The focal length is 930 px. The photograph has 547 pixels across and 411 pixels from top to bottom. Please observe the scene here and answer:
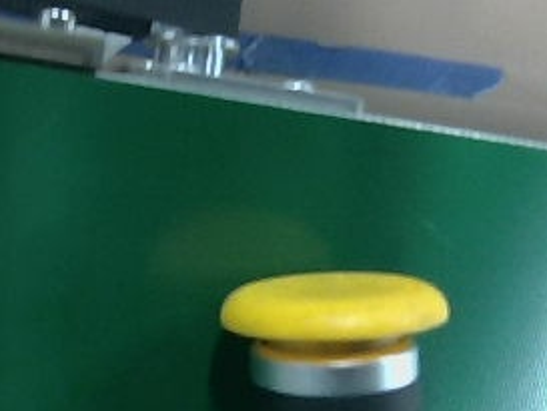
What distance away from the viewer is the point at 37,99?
0.154m

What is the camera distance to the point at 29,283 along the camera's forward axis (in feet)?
0.508

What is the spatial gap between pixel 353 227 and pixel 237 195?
1.02 inches

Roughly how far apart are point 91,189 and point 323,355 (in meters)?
0.050

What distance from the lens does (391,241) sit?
18.9 centimetres

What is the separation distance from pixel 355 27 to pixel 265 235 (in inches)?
4.24

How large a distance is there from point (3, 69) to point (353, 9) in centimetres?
13.5

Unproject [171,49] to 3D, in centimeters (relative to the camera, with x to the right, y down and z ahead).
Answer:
(-2.1, -3.3, 19.7)

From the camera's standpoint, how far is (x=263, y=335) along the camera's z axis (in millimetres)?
166

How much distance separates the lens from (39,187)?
15.5 cm

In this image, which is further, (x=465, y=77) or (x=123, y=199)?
(x=465, y=77)

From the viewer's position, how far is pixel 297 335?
162mm

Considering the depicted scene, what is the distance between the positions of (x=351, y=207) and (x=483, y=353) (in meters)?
0.046

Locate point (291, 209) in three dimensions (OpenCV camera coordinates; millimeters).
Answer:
(3, 1, 178)

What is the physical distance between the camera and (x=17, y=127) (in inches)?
6.02

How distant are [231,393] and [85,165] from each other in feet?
0.170

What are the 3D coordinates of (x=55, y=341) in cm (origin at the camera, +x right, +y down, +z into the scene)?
(-3.8, 2.4, 15.8)

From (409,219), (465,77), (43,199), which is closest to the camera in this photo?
(43,199)

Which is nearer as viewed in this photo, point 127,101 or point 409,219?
point 127,101

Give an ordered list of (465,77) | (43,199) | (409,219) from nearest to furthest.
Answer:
(43,199), (409,219), (465,77)

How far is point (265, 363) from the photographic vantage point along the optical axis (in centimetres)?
16.6

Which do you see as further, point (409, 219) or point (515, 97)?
point (515, 97)

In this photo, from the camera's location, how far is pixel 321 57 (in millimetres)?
262
